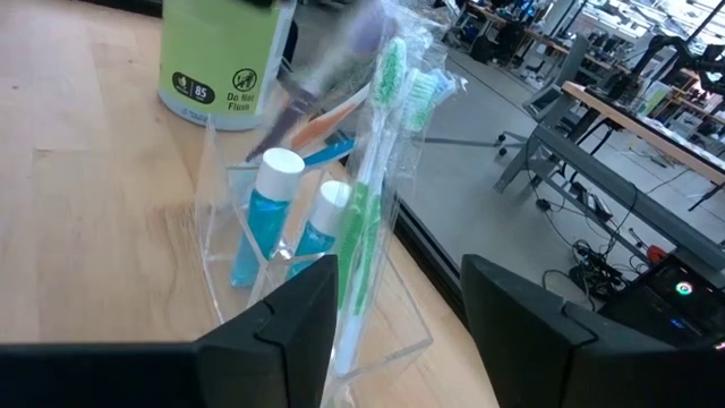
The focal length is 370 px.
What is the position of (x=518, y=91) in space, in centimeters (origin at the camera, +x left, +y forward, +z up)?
(-202.5, 484.3, 152.8)

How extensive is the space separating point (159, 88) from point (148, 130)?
58mm

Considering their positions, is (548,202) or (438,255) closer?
(438,255)

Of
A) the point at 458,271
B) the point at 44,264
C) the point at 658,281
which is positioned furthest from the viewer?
the point at 658,281

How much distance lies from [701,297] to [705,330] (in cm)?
14.7

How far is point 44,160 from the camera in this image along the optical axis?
250 millimetres

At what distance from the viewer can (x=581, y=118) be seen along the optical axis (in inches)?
101.20

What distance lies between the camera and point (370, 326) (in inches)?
10.07

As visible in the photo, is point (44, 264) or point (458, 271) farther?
point (458, 271)

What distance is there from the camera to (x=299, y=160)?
19.6 centimetres

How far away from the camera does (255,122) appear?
1.244 ft

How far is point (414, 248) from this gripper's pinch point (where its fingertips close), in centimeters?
22.4

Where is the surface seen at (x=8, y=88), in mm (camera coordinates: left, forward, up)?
(280, 286, 92)

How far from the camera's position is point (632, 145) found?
2770 mm

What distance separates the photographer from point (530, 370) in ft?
0.232

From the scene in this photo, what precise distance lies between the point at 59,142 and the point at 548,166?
2757 millimetres

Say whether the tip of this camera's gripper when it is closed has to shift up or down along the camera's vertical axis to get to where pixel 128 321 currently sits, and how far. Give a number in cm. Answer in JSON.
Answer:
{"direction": "down", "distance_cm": 4.3}

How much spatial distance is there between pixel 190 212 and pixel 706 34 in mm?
3995

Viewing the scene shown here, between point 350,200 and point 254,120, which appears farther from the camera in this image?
point 254,120

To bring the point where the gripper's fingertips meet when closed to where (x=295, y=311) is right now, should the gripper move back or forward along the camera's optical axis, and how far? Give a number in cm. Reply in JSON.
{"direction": "back", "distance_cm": 3.9}

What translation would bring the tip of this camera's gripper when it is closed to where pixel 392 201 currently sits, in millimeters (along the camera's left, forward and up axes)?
(-3, 67, 21)

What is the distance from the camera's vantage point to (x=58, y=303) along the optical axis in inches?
7.38

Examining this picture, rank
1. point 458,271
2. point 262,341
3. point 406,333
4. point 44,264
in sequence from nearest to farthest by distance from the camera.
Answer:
point 262,341, point 44,264, point 406,333, point 458,271

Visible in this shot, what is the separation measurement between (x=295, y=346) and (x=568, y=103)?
283.2 cm

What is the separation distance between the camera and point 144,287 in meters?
0.212

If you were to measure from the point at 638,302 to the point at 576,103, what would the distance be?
4.315ft

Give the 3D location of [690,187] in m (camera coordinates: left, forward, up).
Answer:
(-2.066, 2.310, 0.122)
